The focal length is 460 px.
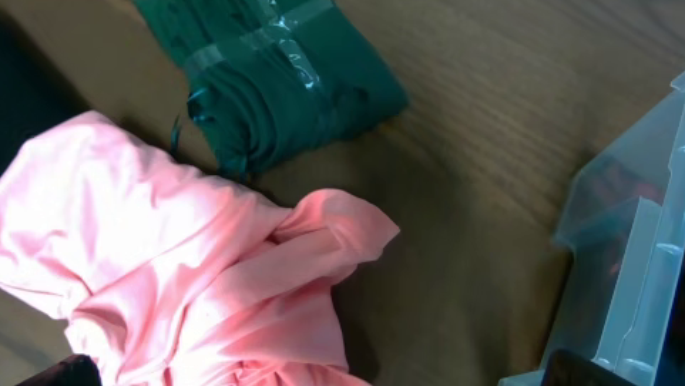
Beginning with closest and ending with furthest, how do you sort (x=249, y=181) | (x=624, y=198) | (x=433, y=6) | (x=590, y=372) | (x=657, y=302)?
(x=590, y=372) → (x=657, y=302) → (x=624, y=198) → (x=249, y=181) → (x=433, y=6)

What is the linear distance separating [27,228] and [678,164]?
314 mm

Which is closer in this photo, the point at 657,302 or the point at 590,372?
the point at 590,372

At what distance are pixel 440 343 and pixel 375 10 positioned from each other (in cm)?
26.3

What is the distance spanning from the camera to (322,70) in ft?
1.02

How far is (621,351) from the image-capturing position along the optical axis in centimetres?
17.6

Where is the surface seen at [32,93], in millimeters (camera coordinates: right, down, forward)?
(-192, -62, 274)

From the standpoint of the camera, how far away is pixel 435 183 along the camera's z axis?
337 mm

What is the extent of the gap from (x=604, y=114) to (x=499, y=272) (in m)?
0.17

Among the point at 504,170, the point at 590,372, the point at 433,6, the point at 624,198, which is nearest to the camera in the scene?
the point at 590,372

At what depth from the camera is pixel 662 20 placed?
0.43m

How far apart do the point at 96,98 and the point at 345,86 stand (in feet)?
0.58

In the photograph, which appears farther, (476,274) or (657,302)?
(476,274)

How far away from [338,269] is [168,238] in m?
0.10

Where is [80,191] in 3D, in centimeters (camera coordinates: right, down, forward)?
(-14.4, -0.1, 24.4)

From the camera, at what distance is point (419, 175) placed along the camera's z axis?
1.105ft

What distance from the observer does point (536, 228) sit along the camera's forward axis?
33.6 centimetres

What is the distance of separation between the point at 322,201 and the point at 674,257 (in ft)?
0.54

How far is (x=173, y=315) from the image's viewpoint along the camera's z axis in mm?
232

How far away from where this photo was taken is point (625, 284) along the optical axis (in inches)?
7.66

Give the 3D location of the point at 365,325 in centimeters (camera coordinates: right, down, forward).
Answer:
(1.4, 8.4, 29.3)

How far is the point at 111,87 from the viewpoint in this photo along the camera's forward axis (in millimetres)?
324

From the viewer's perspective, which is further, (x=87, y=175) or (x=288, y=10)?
(x=288, y=10)
